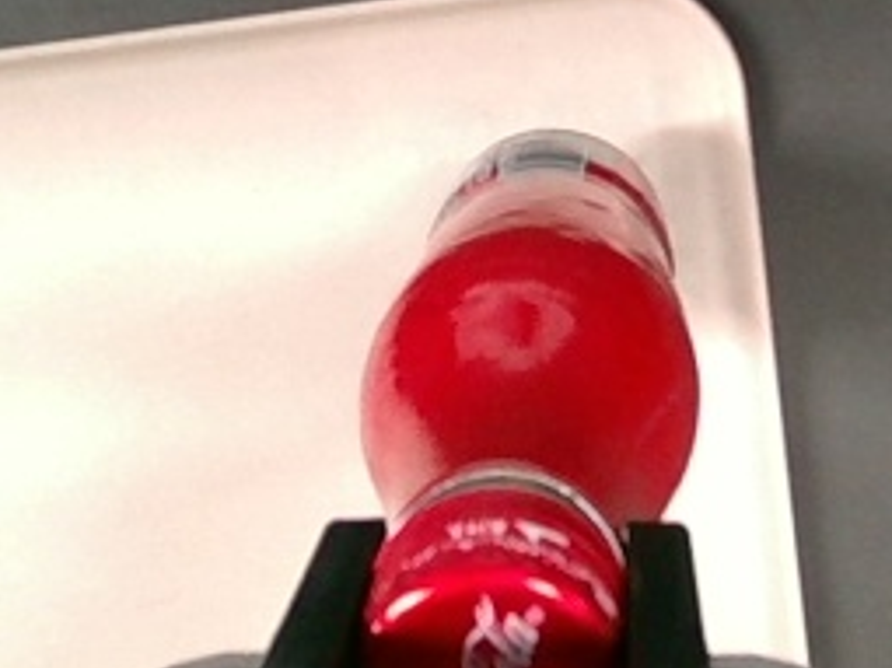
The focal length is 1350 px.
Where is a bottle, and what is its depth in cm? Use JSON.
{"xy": [529, 379], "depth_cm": 16.7}
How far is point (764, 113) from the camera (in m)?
0.35
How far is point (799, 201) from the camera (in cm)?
34.9
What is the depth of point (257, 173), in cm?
36.3
